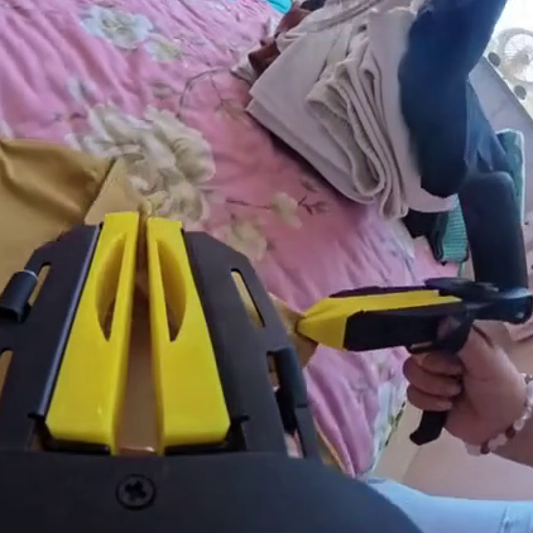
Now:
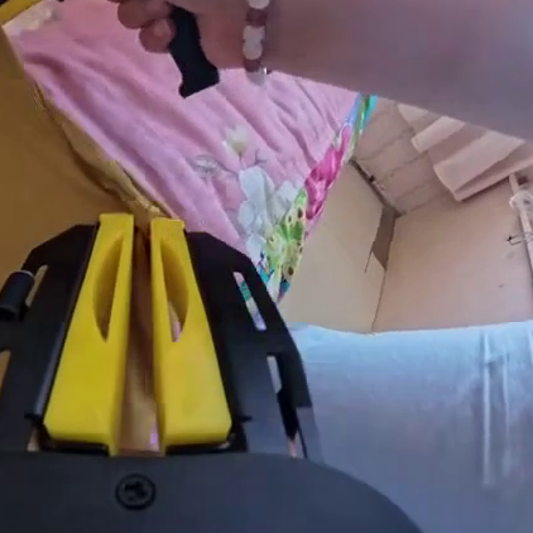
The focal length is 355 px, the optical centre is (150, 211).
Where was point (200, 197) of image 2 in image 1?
[354, 414]
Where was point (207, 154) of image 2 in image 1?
[362, 378]
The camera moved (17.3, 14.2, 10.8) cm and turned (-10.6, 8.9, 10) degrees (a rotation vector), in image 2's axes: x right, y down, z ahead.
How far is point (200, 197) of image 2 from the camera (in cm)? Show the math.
In image 1: (354, 414)
Lens distortion: too large to triangulate
Depth ~ 30.0 cm
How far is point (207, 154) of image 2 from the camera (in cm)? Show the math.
In image 1: (362, 378)
Lens distortion: too large to triangulate
Depth ~ 32.5 cm
